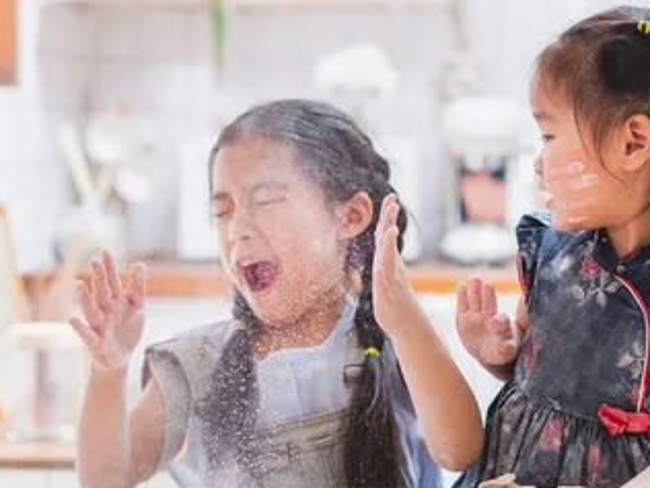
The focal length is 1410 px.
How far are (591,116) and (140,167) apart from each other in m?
1.35

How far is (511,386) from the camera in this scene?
3.48 ft

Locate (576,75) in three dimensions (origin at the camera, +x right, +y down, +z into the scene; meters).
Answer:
(0.17, -0.12, 0.97)

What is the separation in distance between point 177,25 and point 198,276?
1.37 meters

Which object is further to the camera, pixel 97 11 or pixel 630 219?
pixel 97 11

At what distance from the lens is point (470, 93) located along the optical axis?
2449 millimetres

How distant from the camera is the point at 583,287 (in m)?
1.03

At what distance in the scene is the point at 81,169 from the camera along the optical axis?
219 cm

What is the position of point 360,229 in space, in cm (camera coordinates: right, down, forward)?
(2, -1, 95)

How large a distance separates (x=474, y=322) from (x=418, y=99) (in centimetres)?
156

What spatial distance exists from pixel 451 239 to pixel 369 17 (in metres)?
0.57

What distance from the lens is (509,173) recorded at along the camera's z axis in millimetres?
2234

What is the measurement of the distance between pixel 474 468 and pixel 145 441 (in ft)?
0.80

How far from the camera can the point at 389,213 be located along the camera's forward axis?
901 mm

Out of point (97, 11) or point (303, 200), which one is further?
point (97, 11)

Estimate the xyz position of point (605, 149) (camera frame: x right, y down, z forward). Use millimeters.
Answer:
(193, -65, 965)

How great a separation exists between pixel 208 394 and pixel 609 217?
31cm

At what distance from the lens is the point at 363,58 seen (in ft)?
6.83

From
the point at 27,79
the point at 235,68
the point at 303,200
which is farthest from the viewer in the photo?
the point at 235,68

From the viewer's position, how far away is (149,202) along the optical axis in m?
2.33

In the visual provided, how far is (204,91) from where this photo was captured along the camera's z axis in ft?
8.60

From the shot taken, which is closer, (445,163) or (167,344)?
(167,344)

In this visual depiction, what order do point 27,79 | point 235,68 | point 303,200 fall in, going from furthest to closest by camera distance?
point 235,68 → point 27,79 → point 303,200
